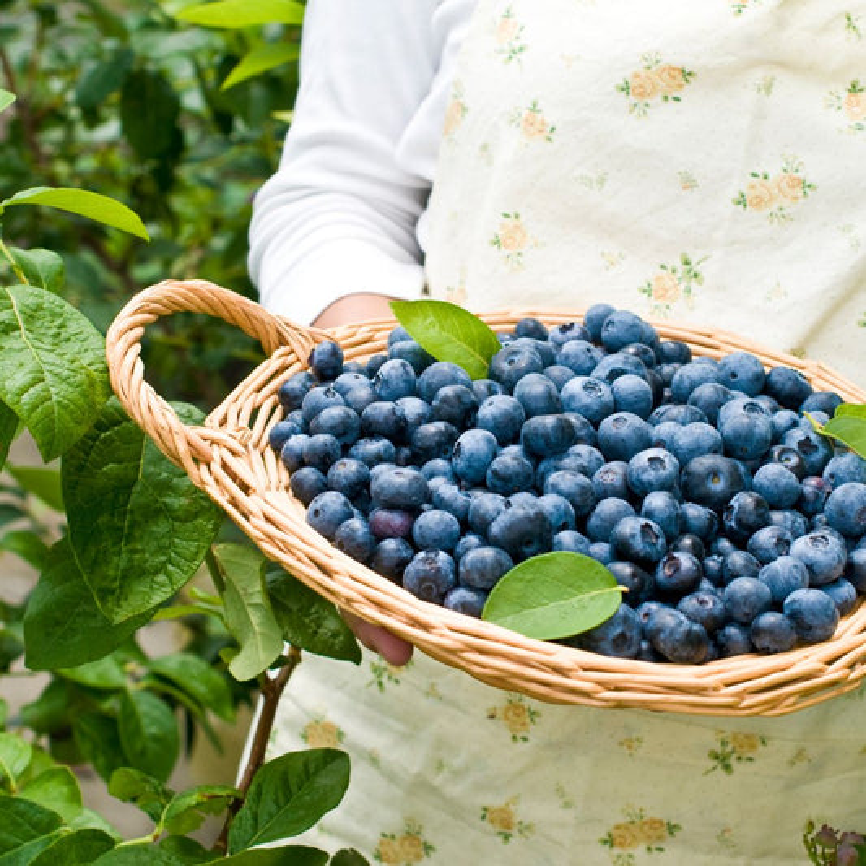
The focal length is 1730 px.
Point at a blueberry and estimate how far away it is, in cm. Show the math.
Pixel: (676, 637)
Endpoints: (649, 618), (707, 655)
Size in pixels = sqrt((707 - 649)^2 + (655 - 618)^2) = 69 px
True size ≈ 1.8 cm
Distance = focal length * true size / size in pixels = 1730 * 1.8 / 69 = 45.1 cm
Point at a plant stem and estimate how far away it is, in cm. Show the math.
Pixel: (260, 735)
Endpoints: (220, 850), (293, 647)
Size in pixels = sqrt((293 - 220)^2 + (850 - 647)^2) = 216 px
True size ≈ 6.9 cm
Distance = focal length * true size / size in pixels = 1730 * 6.9 / 216 = 55.3 cm
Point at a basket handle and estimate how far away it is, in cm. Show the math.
Pixel: (134, 368)
Endpoints: (132, 416), (246, 298)
Size in pixels = sqrt((246 - 132)^2 + (416 - 298)^2) = 164 px
True size ≈ 4.8 cm
Distance = focal length * true size / size in pixels = 1730 * 4.8 / 164 = 50.6 cm
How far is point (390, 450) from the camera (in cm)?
51.9
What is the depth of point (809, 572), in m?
0.477
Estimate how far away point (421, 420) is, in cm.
52.8
